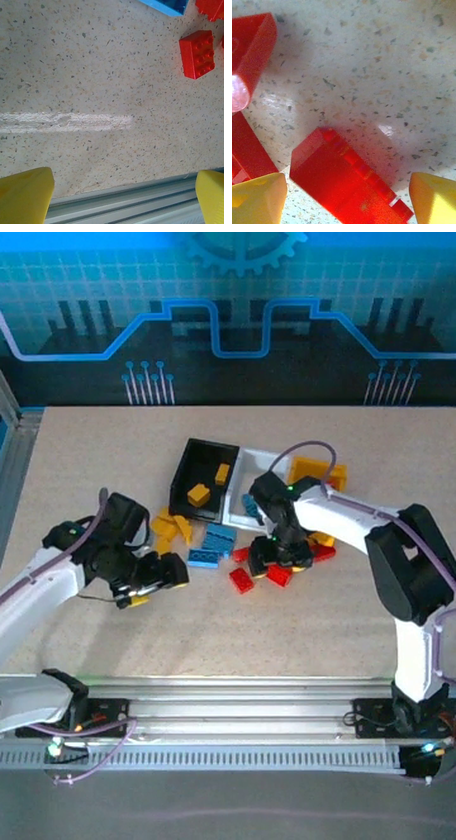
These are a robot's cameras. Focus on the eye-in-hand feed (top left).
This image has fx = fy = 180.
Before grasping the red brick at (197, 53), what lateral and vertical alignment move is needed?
Right 82 millimetres / up 38 millimetres
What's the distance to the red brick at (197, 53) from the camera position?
~206 millimetres
